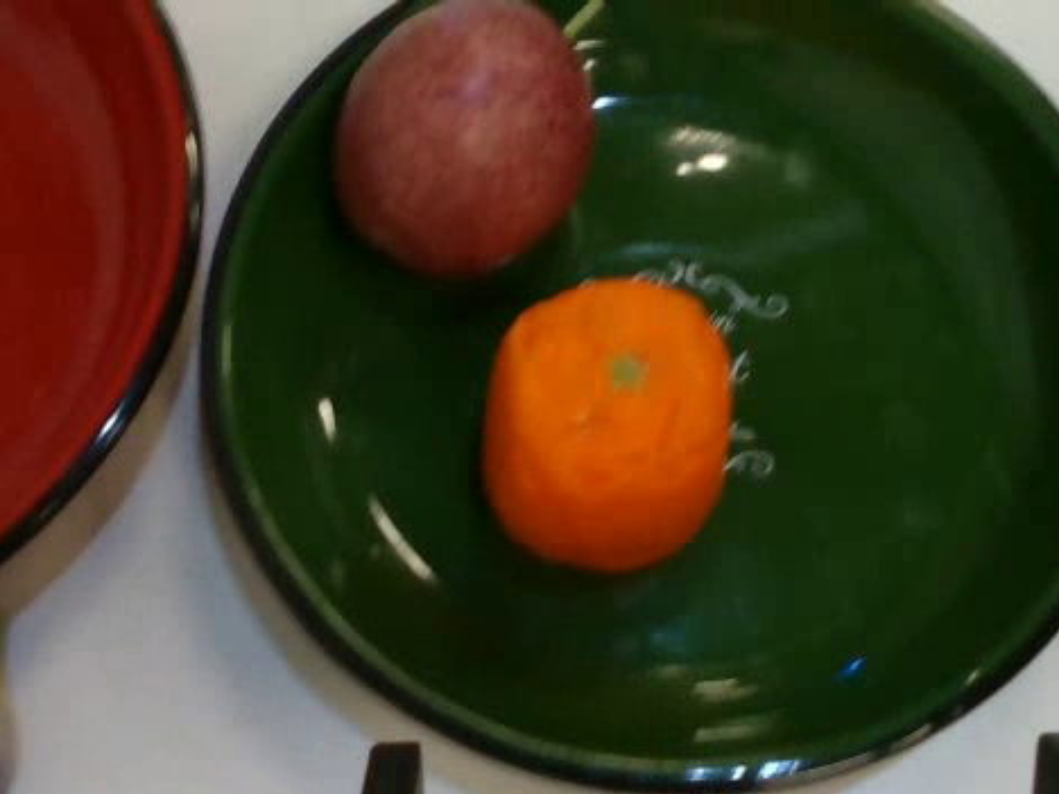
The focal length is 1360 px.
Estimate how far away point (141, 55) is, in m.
0.352
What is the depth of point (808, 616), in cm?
33.6
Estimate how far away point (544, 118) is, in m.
0.321
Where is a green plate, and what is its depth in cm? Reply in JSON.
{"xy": [888, 216], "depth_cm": 36.5}
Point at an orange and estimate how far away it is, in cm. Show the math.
Pixel: (607, 428)
Opposite edges: (587, 569), (629, 280)
Size in pixels = sqrt((629 - 587)^2 + (569 - 280)^2) = 292 px
Actual size: about 6.8 cm
Distance from the camera = focal length * actual size / size in pixels = 1360 * 6.8 / 292 = 31.7 cm
